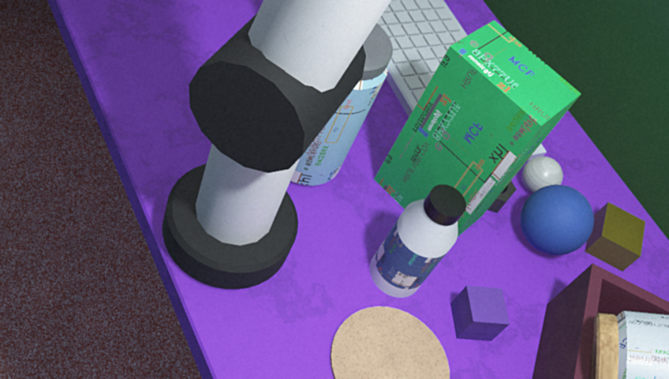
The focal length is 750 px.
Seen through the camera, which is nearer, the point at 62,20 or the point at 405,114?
the point at 62,20

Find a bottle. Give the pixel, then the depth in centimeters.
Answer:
(417, 242), 57.8 centimeters

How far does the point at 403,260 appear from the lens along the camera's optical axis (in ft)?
1.965

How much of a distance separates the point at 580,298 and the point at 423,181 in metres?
0.165

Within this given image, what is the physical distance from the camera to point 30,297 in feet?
4.446

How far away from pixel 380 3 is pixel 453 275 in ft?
1.108

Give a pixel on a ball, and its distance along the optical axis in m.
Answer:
[541,173], 0.735 m

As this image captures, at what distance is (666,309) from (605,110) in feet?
1.514

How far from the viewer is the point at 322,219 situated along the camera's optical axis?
26.15 inches

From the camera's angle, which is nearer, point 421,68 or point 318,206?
point 318,206

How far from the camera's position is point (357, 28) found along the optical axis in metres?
0.406

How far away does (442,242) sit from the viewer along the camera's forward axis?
0.578m

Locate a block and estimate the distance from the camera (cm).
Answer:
[616,237], 71.9 cm

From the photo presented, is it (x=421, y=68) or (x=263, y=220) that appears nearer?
(x=263, y=220)

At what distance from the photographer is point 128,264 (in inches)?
57.15

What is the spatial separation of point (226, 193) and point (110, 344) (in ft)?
3.017

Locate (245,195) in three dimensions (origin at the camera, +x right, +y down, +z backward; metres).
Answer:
(-0.063, 0.004, -0.529)

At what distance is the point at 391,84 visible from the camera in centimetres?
78.9

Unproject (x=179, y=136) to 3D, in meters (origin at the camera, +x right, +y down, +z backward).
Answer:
(-0.139, -0.048, -0.671)

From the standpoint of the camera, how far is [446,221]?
56.4cm
